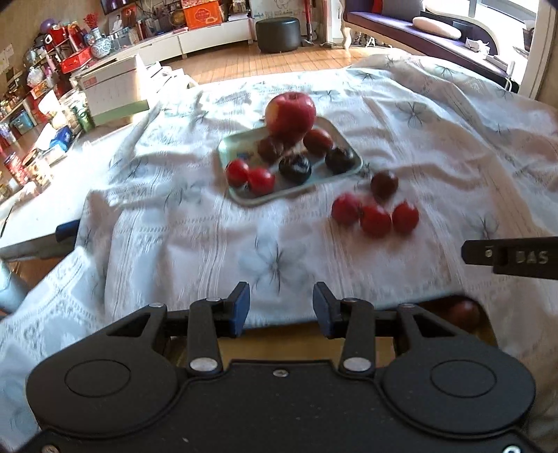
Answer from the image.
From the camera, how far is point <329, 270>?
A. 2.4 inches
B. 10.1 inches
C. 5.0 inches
B
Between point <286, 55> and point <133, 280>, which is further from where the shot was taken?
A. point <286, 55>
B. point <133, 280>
A
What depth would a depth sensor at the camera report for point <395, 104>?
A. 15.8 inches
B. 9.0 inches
A
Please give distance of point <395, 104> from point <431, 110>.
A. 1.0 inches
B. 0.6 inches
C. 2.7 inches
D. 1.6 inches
C
